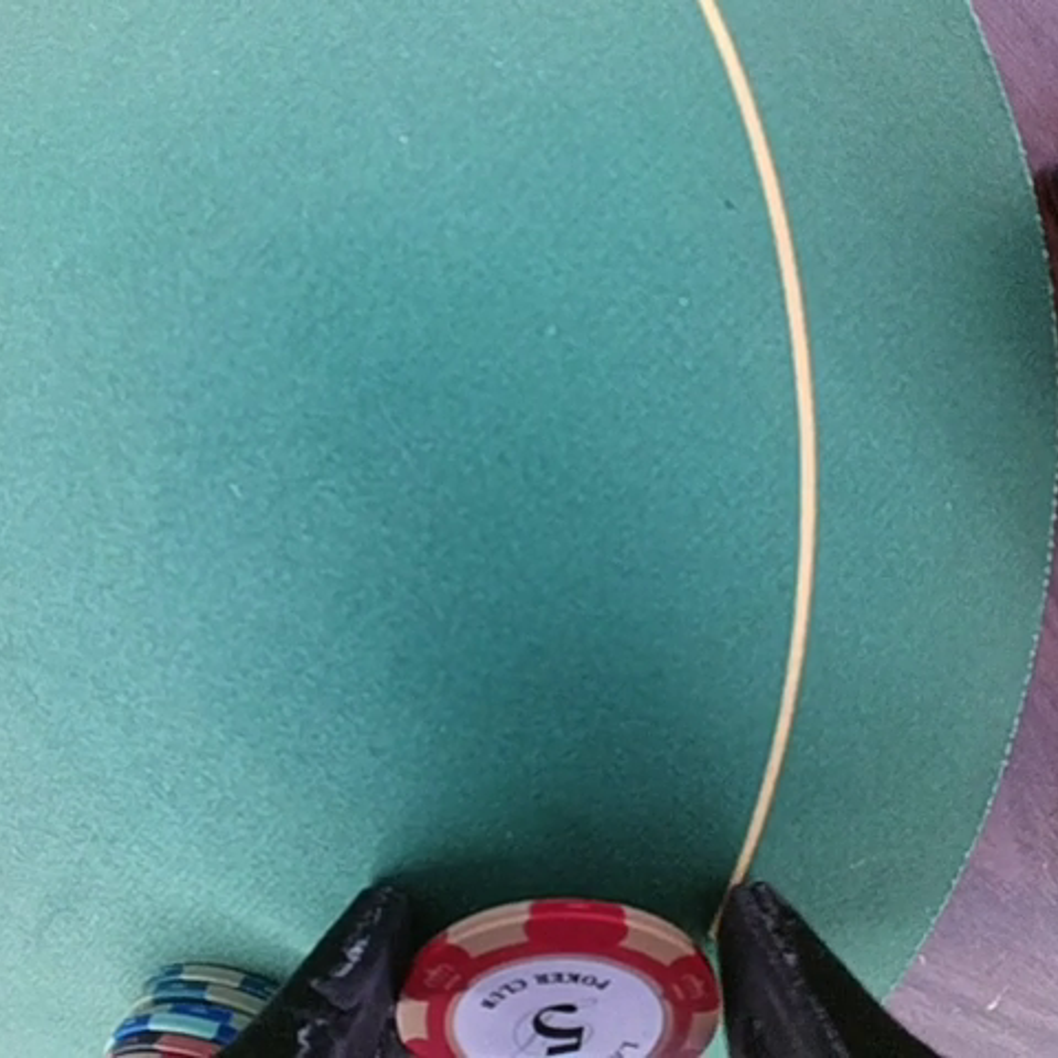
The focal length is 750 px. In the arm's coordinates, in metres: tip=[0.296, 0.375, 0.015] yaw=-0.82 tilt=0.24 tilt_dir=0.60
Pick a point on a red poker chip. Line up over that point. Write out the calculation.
Red poker chip: at (583, 979)
Spot straight below the gripper: (569, 925)
Error right in the picture ≈ 0.001 m
Error up in the picture ≈ 0.005 m, after correcting for the viewing angle (in raw pixels, the point is below the landing spot)
Picture right, in the arm's axes = (cos(yaw), sin(yaw)) = (cos(-0.82), sin(-0.82)) = (0.682, -0.731)
Picture up, in the arm's axes = (-sin(yaw), cos(yaw)) = (0.731, 0.682)
Move = error right × picture right + error up × picture up = 0.001 × (0.682, -0.731) + 0.005 × (0.731, 0.682) = (0.004, 0.003) m
Target = tip + move = (0.296, 0.375) + (0.004, 0.003) = (0.300, 0.378) m
Length of the move = √(0.004² + 0.003²) = 0.005 m
Lined up before moving (within 0.02 m)? 0.005 < 0.02, so yes
